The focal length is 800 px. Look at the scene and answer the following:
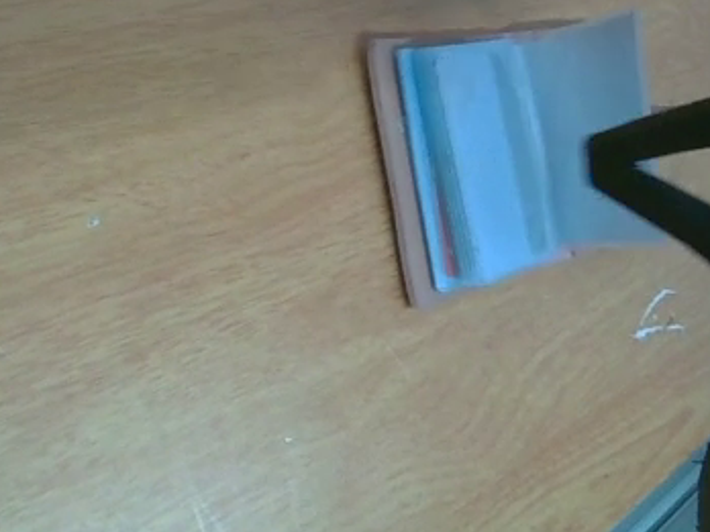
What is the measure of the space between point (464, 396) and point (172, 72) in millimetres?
172

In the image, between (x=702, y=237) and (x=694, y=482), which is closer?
(x=702, y=237)

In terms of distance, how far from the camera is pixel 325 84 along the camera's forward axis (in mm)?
287

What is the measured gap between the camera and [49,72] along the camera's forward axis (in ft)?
0.730

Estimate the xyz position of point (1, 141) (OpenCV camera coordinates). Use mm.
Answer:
(-98, -34, 214)

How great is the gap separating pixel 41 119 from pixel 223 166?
2.37 inches

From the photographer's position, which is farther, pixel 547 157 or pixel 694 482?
pixel 694 482

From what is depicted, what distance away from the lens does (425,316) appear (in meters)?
0.315

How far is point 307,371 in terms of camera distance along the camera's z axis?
0.911ft

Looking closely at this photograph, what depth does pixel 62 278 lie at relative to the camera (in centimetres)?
22.5

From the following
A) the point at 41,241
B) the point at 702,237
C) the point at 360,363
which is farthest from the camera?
the point at 360,363

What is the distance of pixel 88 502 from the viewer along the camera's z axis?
229mm

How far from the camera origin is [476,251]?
315 millimetres

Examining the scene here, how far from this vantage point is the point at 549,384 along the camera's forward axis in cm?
36.2

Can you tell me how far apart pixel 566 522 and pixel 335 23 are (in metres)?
0.238

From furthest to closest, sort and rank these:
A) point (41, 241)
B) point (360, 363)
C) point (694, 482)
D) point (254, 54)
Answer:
point (694, 482) → point (360, 363) → point (254, 54) → point (41, 241)

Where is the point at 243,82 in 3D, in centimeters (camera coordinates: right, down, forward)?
(-3.8, -6.2, 26.5)

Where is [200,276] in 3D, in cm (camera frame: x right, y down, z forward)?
(-4.9, 0.3, 25.3)

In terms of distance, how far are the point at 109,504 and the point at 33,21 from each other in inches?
5.52

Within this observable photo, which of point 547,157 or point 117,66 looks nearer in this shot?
point 117,66

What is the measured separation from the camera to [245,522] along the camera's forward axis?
262mm

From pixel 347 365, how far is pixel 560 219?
0.397 feet

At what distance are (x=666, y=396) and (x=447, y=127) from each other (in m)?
0.206
